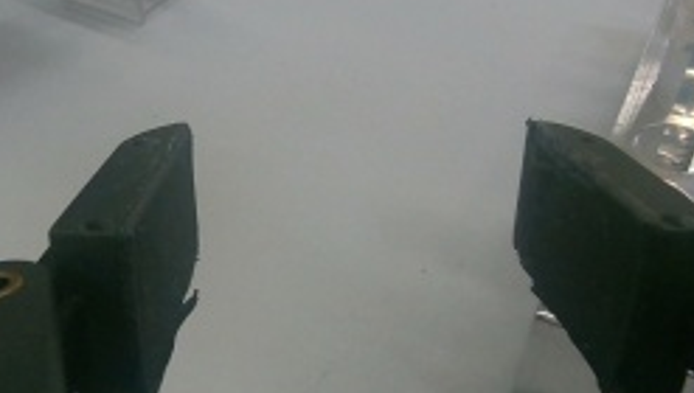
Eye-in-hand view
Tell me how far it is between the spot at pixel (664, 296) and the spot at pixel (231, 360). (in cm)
15.9 centimetres
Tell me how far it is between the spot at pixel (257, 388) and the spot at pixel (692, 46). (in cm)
16.1 centimetres
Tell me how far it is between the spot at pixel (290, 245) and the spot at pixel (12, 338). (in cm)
18.0 centimetres
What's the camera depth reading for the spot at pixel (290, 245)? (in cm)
24.0 centimetres
